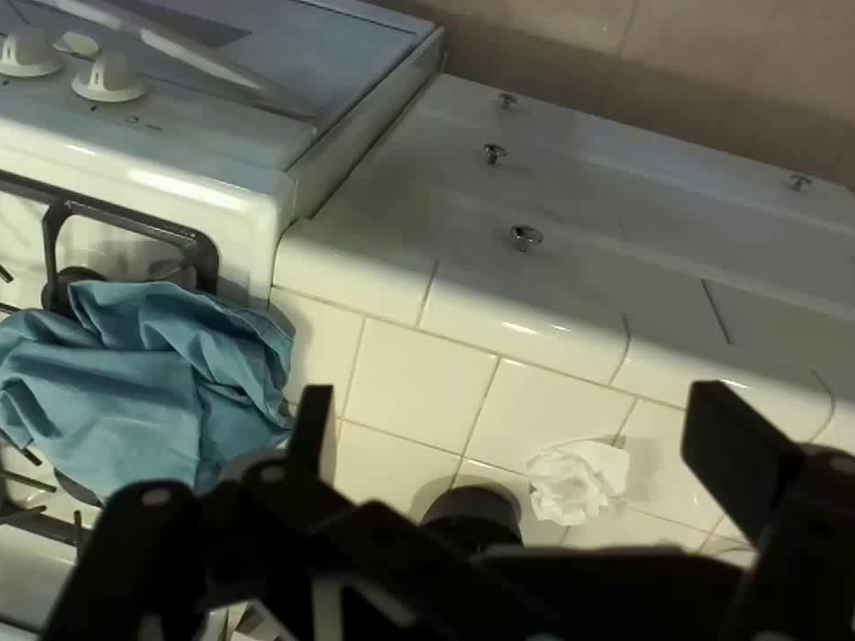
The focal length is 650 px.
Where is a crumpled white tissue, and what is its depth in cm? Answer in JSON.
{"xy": [575, 483], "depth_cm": 56.5}
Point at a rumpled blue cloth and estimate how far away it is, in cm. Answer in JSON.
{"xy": [129, 401], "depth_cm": 51.2}
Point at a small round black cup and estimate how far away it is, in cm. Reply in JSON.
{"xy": [473, 509], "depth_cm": 58.7}
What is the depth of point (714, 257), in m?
0.671
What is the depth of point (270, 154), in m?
0.512
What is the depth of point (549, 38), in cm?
123.2
